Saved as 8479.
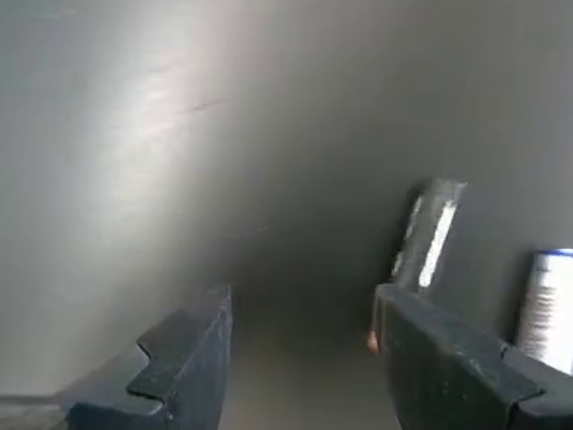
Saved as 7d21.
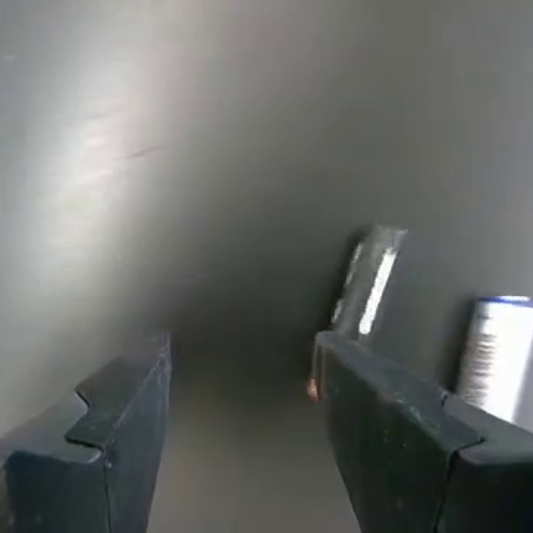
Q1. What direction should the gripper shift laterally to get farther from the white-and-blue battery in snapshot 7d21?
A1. left

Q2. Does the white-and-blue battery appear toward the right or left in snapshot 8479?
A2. right

